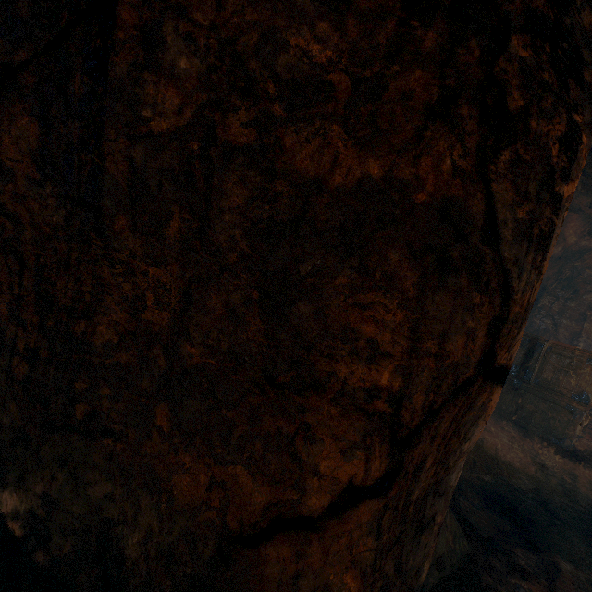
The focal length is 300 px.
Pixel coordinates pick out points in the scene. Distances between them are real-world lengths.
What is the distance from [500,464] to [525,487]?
0.43 m

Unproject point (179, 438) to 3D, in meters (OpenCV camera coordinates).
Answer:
(-0.54, 0.66, 1.38)

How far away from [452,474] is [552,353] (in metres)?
5.84

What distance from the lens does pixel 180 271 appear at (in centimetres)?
144

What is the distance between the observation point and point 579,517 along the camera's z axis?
3.34 m

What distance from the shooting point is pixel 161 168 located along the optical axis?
136 centimetres

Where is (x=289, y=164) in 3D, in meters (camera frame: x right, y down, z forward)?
(-0.03, -0.57, 1.28)

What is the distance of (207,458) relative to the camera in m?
1.29

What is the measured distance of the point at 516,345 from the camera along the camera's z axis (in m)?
1.42

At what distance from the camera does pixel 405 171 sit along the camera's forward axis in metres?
1.18

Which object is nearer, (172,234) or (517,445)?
(172,234)

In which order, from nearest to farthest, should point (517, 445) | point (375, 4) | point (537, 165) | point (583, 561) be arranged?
point (375, 4)
point (537, 165)
point (583, 561)
point (517, 445)

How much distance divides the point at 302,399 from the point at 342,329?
0.34 metres

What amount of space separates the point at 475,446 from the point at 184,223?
16.9 ft

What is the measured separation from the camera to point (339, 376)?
1.20 meters

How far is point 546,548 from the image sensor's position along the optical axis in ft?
8.87

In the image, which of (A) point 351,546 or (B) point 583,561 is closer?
(A) point 351,546

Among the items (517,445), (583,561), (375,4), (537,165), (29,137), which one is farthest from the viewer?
(517,445)

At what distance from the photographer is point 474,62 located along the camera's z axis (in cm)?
115

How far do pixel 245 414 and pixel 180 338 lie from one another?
0.48m

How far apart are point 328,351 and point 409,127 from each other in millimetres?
953

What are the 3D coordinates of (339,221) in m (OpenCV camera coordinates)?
(0.18, -0.31, 1.22)
